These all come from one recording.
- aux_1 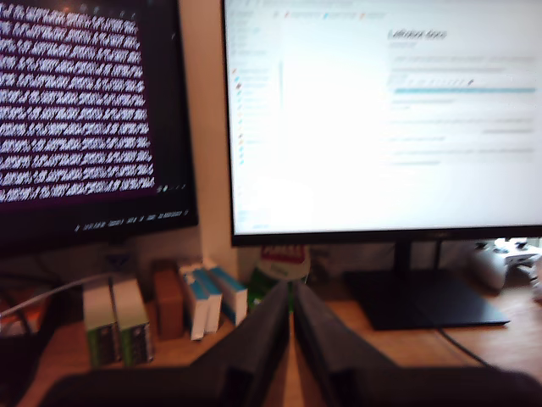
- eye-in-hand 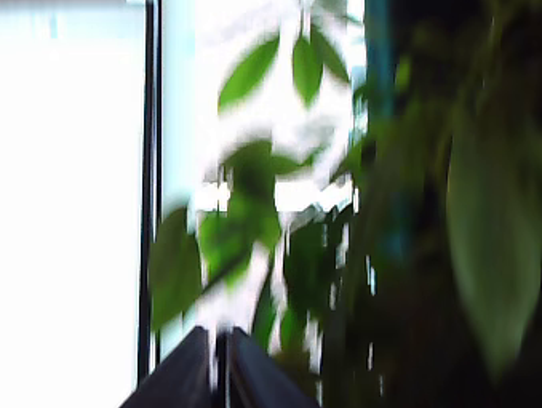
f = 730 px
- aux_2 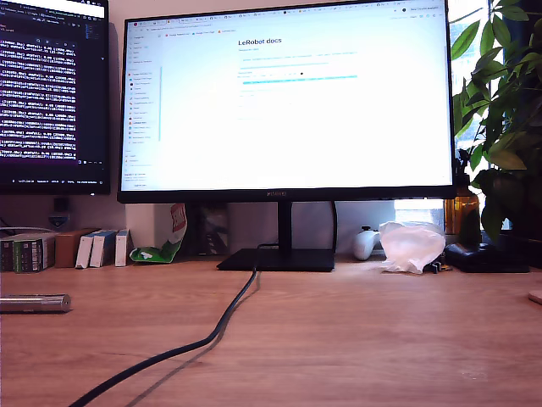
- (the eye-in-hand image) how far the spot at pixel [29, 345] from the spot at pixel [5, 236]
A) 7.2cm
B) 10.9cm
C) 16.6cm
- A
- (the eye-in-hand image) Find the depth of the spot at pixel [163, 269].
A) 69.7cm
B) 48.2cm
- B
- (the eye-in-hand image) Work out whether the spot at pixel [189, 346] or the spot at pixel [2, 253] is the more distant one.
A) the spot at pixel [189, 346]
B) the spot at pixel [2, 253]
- B
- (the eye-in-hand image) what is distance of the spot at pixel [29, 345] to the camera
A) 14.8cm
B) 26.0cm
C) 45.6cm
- C
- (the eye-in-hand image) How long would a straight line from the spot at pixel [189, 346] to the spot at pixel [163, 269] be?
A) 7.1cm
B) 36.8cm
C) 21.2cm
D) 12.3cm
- B
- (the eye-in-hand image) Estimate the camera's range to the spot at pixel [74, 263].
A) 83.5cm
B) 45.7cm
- B
